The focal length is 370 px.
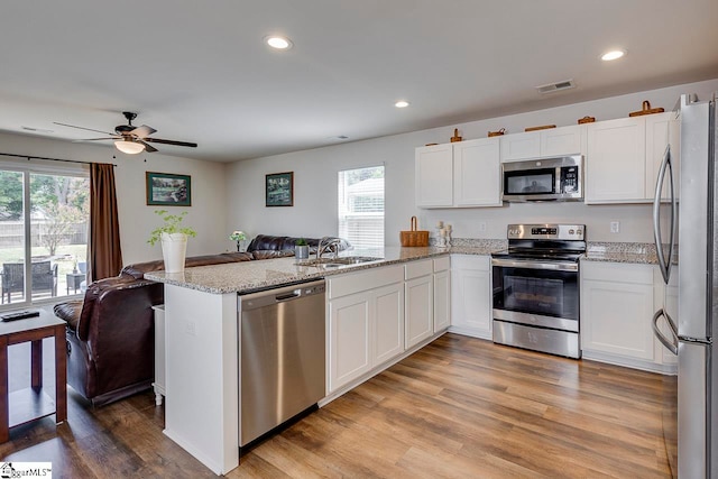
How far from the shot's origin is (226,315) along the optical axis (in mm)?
1864

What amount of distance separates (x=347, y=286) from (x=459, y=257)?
1.85 meters

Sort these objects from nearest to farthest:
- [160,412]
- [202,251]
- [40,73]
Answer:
[160,412]
[40,73]
[202,251]

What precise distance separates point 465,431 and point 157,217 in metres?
6.28

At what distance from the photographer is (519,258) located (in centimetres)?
356

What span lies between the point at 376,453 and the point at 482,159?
122 inches

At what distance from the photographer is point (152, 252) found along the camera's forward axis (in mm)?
6559

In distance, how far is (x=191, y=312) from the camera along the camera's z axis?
2.04m

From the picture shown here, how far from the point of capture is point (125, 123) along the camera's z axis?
4.44 meters

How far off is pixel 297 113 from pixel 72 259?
4.42 metres

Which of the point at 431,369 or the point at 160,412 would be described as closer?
the point at 160,412

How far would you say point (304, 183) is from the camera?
6.30 metres

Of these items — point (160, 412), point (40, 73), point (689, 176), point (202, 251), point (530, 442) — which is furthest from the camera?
point (202, 251)

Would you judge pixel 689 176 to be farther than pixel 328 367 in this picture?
No

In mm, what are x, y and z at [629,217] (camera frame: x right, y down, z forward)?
(2571, -213, 3516)

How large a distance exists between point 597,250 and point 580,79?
64.9 inches

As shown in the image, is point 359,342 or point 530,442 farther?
point 359,342

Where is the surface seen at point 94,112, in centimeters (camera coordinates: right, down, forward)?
(-285, -137, 400)

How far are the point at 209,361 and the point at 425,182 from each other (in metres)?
3.23

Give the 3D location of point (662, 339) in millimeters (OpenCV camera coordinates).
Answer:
(1450, 477, 1771)

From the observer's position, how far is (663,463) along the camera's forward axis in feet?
6.25

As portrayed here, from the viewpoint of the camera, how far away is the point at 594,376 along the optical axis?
2988 millimetres

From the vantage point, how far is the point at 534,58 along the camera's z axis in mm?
2727
